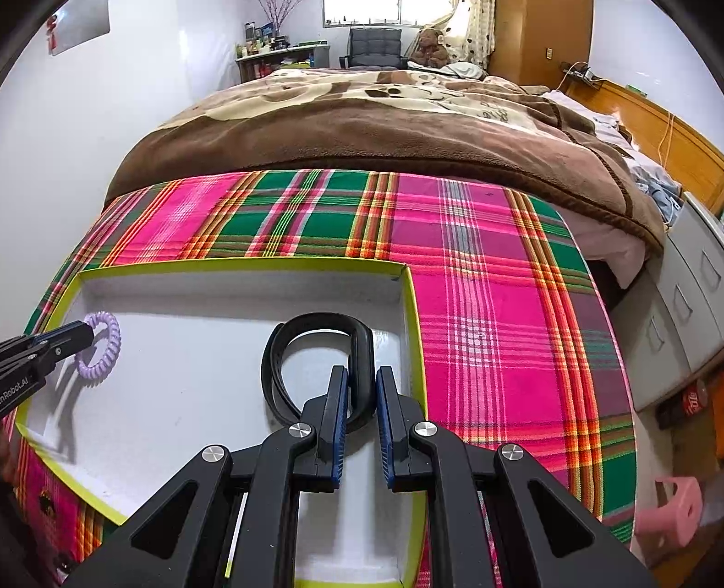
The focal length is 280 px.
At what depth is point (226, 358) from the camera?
0.142 m

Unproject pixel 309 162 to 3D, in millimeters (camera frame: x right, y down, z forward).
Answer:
(-107, -269, 523)

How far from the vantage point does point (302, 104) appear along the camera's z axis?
1.968 feet

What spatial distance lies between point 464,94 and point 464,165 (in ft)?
1.780

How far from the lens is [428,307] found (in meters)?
0.166

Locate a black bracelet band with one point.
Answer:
(311, 325)

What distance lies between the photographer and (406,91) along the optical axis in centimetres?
74.8

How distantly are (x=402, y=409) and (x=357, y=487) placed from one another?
1.98 inches

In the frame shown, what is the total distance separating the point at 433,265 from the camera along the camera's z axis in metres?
0.188

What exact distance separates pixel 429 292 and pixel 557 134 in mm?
988

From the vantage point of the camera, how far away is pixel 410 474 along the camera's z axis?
6.4 centimetres

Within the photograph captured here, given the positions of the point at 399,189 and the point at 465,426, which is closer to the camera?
the point at 465,426

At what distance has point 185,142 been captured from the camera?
1.780 ft

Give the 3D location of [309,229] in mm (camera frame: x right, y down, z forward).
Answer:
(-41, -50, 213)

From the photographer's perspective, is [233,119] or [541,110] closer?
[233,119]

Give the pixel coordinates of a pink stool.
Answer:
(673, 501)

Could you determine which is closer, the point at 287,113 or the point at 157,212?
the point at 157,212

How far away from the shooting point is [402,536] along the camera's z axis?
0.286ft

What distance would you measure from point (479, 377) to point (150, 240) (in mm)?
306
